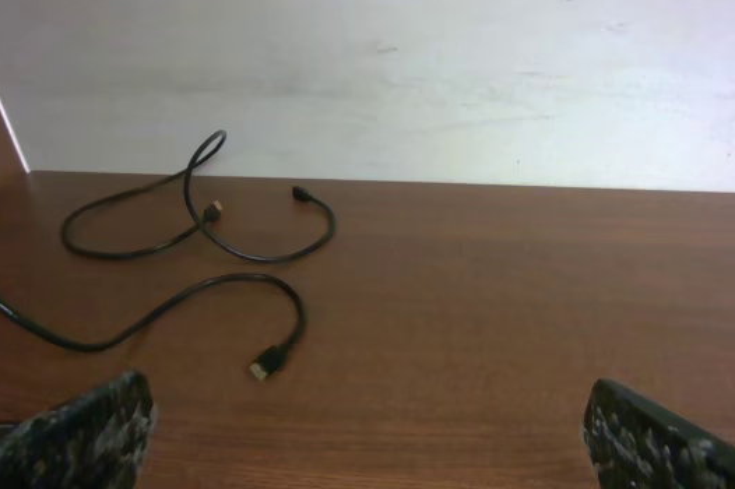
Prompt: Suppose you drive the end effector forward by 140 millimetres. Would you still come up short of the small plug at pixel (267,365)?
A) Yes B) No
Response: A

Prompt: What side-to-side motion aligns the claw with the small plug at pixel (267,365)?
A) left by 80 millimetres B) right by 80 millimetres
Response: A

